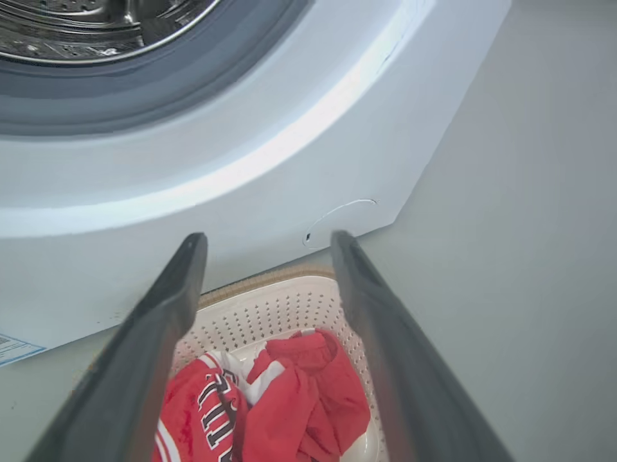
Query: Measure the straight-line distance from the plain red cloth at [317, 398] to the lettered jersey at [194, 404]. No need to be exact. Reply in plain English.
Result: About 122 mm.
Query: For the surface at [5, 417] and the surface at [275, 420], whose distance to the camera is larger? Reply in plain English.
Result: That's the surface at [5, 417].
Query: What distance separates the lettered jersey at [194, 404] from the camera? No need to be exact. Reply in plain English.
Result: That's 305 mm.
